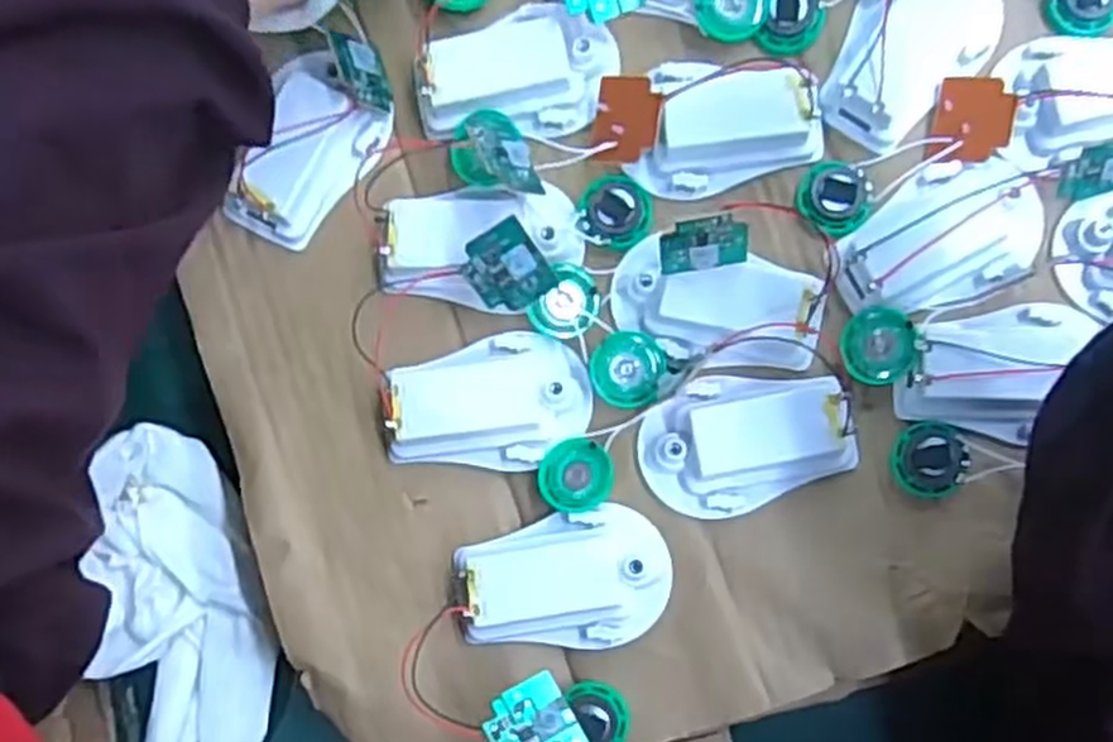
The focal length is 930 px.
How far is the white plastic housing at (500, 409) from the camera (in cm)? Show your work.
Endpoints: (381, 400), (592, 400)
Actual size ≈ 8.0 cm
Apparent size = 592 − 381 = 211 px
Distance from the camera = focal length × actual size ÷ apparent size = 930 × 8.0 ÷ 211 = 35.3 cm
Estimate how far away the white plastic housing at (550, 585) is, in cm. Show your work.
Endpoints: (463, 613), (673, 568)
Actual size ≈ 8.1 cm
Apparent size = √((673 − 463)² + (613 − 568)²) = 215 px
Distance from the camera = focal length × actual size ÷ apparent size = 930 × 8.1 ÷ 215 = 35.0 cm
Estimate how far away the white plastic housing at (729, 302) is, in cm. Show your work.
Endpoints: (611, 285), (820, 330)
Actual size ≈ 8.0 cm
Apparent size = √((820 − 611)² + (330 − 285)²) = 214 px
Distance from the camera = focal length × actual size ÷ apparent size = 930 × 8.0 ÷ 214 = 34.8 cm
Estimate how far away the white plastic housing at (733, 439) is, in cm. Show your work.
Endpoints: (638, 467), (849, 414)
Actual size ≈ 8.1 cm
Apparent size = √((849 − 638)² + (467 − 414)²) = 218 px
Distance from the camera = focal length × actual size ÷ apparent size = 930 × 8.1 ÷ 218 = 34.6 cm
